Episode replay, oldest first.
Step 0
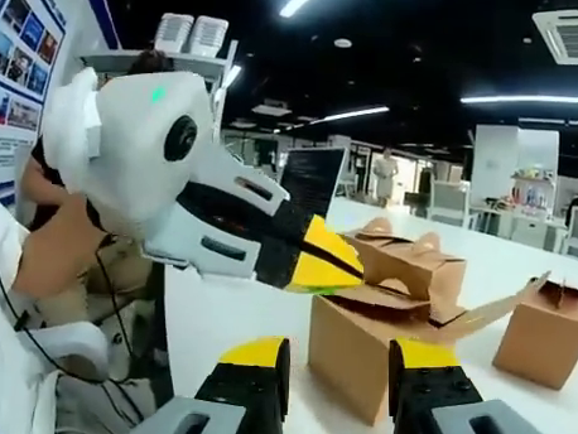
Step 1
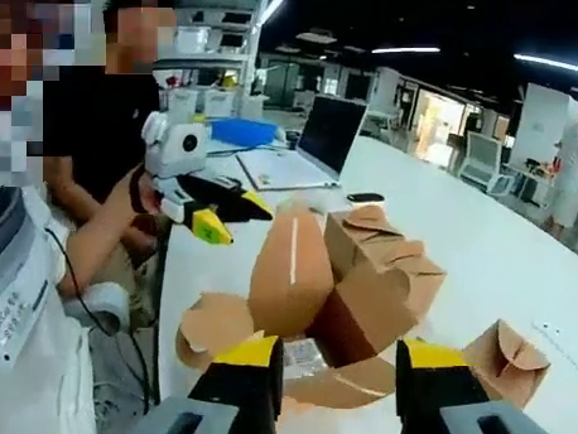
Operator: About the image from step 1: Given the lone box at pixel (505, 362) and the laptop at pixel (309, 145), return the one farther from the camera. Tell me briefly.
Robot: The laptop is the more distant one.
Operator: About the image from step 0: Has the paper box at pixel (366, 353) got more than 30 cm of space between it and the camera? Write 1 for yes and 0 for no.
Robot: 0
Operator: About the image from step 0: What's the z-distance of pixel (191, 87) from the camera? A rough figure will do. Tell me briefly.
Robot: 10 cm from the camera.
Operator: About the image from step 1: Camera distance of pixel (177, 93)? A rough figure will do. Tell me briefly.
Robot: Looks like 193 cm.
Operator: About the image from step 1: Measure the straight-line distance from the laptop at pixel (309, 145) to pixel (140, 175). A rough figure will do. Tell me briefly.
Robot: Roughly 70 cm.
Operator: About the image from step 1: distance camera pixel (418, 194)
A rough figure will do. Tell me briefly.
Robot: I'd say 81 cm.
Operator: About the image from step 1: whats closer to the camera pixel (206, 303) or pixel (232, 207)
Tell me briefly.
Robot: I'd say pixel (206, 303).
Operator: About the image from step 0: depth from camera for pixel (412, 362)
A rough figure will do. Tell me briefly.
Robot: 7 cm or so.
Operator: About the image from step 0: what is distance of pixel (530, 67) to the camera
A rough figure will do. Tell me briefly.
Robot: Approximately 170 cm.
